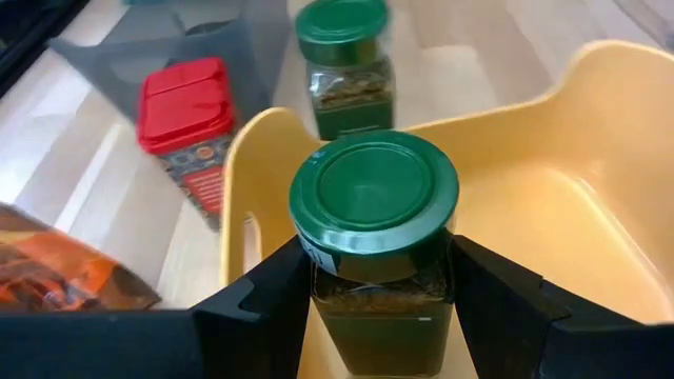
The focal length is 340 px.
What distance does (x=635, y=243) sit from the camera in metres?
0.18

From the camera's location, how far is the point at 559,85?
0.590 ft

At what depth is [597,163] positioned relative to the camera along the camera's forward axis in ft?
0.63

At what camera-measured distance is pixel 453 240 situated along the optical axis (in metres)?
0.10

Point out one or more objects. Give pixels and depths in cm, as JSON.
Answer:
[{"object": "lid", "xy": [375, 190], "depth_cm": 8.4}, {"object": "green-lidded jar", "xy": [375, 247], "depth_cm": 7.4}]

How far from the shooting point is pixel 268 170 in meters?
0.17

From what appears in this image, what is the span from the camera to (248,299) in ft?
0.21

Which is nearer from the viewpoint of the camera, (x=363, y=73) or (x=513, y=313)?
(x=513, y=313)

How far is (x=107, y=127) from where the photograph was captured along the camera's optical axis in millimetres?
311

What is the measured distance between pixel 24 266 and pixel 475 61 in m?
0.34

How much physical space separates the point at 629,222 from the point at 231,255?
8.06 inches

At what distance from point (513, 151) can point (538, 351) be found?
0.575ft

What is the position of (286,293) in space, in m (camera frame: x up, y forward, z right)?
(-0.022, 0.076, -0.012)

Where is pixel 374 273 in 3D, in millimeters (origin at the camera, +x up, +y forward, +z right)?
(-18, 79, 8)

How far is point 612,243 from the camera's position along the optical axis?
186 millimetres

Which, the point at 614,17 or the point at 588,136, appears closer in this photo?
the point at 588,136

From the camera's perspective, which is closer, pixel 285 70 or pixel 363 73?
pixel 363 73

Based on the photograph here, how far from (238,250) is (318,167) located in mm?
62
